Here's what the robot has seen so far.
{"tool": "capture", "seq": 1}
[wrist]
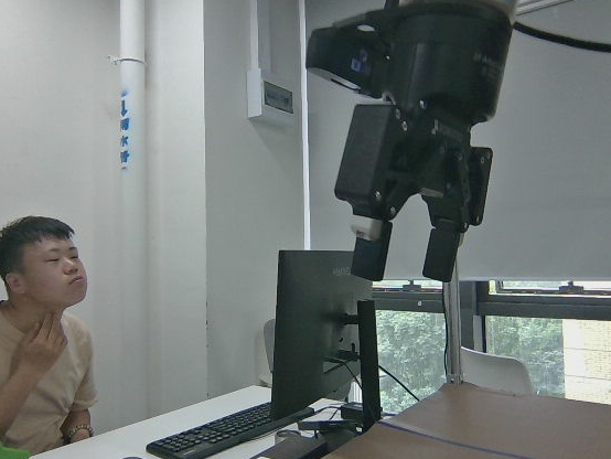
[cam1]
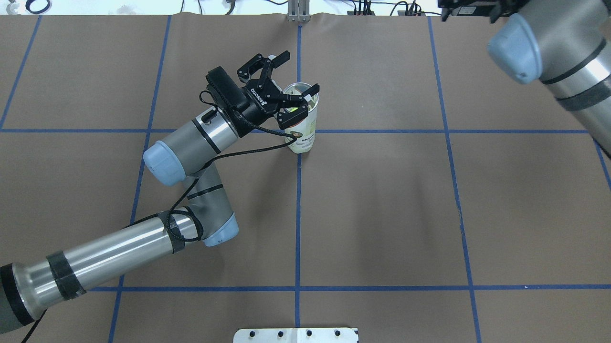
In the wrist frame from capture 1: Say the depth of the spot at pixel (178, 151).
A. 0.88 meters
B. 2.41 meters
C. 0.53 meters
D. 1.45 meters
B. 2.41 meters
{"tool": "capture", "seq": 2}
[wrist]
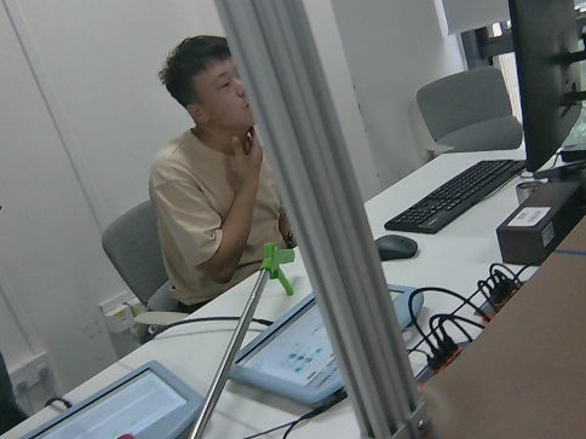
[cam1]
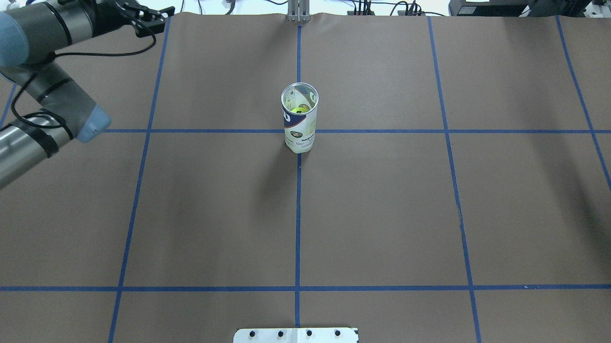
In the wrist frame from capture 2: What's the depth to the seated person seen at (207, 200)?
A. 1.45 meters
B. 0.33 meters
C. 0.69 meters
A. 1.45 meters
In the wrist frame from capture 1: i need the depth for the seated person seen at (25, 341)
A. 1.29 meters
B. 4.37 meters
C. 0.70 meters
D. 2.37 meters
A. 1.29 meters
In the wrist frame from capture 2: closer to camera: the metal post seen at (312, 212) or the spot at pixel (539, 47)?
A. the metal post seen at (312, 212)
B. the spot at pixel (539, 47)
A. the metal post seen at (312, 212)
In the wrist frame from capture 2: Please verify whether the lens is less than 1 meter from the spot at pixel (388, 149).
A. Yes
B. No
B. No
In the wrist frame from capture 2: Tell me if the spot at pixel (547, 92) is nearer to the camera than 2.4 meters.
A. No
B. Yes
B. Yes
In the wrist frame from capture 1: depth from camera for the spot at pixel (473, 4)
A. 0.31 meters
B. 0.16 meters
A. 0.31 meters
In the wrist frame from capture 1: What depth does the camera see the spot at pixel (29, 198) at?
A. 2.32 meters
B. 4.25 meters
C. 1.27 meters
A. 2.32 meters
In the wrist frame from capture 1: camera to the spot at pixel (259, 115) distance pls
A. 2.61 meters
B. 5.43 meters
A. 2.61 meters
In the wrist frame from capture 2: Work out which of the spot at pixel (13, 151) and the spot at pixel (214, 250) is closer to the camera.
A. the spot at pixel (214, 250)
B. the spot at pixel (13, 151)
A. the spot at pixel (214, 250)
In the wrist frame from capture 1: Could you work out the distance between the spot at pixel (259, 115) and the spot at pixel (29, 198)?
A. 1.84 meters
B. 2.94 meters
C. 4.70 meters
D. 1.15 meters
D. 1.15 meters
